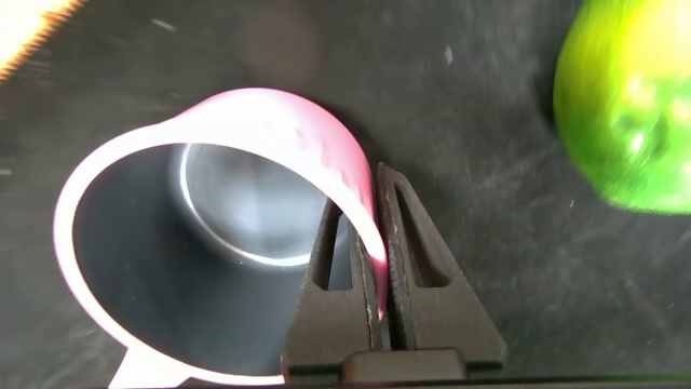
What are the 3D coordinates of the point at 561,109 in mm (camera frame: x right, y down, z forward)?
(77, -29, 119)

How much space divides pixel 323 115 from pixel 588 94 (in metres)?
0.081

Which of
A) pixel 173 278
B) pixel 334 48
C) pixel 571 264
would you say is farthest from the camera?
pixel 571 264

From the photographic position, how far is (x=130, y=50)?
13.3 cm

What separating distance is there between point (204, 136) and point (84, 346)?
165mm

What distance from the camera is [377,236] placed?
73mm

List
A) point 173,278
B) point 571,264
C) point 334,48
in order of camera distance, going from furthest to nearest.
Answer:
point 571,264, point 334,48, point 173,278

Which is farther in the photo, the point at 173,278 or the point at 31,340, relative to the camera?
the point at 31,340

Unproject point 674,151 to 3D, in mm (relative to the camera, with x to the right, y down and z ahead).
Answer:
(91, -11, 93)

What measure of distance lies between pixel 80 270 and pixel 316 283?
0.058m

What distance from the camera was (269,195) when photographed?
11.3 centimetres

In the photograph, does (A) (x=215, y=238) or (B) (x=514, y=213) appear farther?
(B) (x=514, y=213)

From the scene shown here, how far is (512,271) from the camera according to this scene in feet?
0.517

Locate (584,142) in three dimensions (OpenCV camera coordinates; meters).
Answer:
(0.080, -0.016, 0.112)

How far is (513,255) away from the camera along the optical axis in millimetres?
156

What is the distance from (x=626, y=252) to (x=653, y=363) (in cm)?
6.4

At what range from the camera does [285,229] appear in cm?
11.7

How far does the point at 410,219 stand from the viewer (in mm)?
80

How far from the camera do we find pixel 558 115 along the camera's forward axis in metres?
0.122

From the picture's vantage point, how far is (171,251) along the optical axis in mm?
107

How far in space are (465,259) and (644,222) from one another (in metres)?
0.079

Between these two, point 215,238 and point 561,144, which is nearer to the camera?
point 215,238

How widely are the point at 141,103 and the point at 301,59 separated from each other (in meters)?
0.066
